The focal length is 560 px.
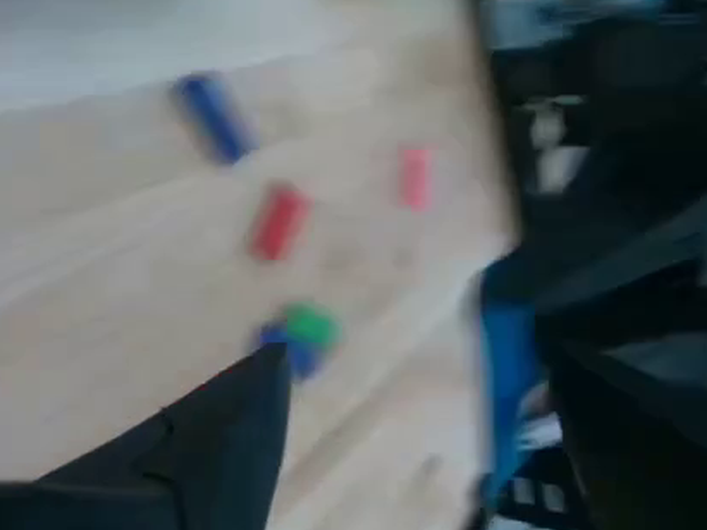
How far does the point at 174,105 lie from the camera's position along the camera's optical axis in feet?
0.967

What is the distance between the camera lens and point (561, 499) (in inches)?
28.41

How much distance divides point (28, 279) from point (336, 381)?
203mm

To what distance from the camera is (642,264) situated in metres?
0.122

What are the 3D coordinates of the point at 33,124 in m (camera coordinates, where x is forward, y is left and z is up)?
(0.242, 0.136, 0.060)

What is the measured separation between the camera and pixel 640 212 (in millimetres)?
125

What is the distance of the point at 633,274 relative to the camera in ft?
0.399

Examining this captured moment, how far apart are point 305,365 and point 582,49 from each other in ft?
1.370

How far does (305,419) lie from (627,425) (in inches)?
11.62

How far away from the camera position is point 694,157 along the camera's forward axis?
130 mm

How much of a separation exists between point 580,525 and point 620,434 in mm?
765

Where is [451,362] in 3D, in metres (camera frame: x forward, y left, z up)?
(0.495, -0.088, -0.087)

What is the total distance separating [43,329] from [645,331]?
0.231 meters

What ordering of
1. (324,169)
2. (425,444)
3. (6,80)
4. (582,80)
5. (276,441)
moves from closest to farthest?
1. (276,441)
2. (6,80)
3. (324,169)
4. (425,444)
5. (582,80)

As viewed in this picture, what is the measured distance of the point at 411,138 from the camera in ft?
1.515

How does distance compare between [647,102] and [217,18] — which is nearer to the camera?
[647,102]

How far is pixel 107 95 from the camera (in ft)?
0.878

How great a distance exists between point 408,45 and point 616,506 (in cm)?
44.2

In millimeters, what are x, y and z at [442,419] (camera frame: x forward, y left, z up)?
(481, -78, -134)

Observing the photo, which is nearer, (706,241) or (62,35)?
(706,241)

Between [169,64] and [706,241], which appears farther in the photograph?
[169,64]

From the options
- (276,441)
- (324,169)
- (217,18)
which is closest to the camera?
(276,441)

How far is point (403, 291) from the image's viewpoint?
444 millimetres
